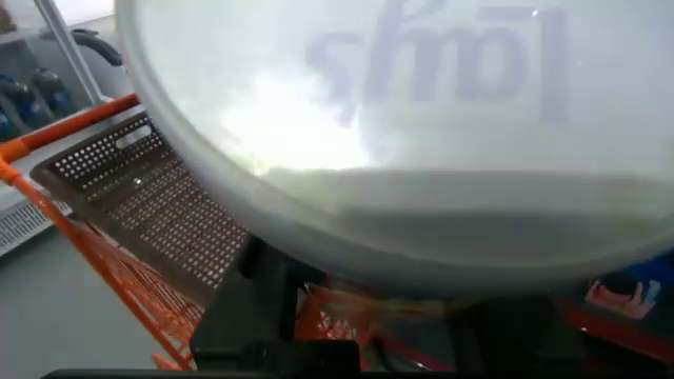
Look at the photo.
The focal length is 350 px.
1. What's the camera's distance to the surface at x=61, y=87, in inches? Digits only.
57.1
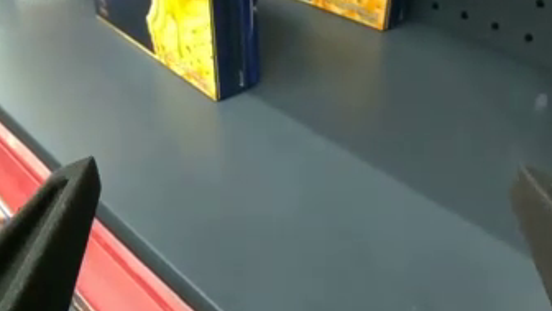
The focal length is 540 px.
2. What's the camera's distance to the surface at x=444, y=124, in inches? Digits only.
13.3
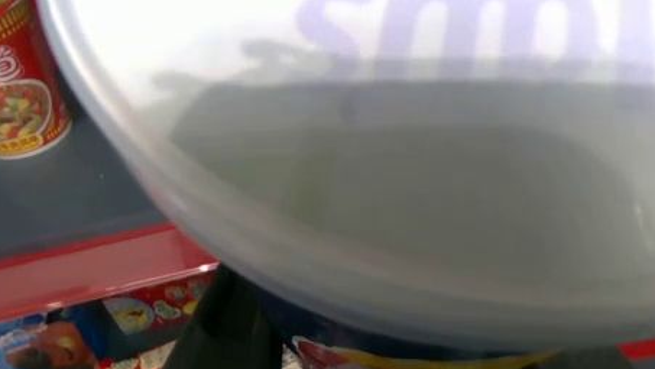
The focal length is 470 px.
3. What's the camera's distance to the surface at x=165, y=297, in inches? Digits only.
24.8
